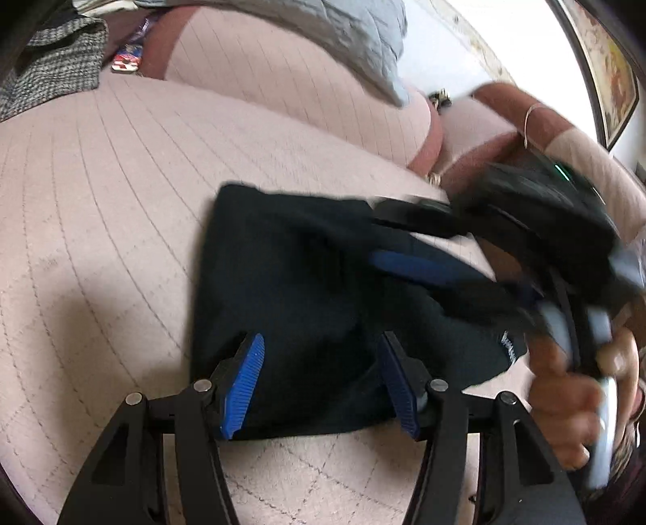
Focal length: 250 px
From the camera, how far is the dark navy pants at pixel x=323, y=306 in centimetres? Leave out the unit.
16.6

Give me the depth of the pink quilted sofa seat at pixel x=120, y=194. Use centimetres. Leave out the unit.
13.9

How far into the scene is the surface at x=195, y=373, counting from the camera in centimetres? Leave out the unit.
10.8

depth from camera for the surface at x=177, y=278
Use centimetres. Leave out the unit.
13.6

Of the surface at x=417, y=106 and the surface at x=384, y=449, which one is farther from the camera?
surface at x=417, y=106

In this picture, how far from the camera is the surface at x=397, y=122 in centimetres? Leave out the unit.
49.8

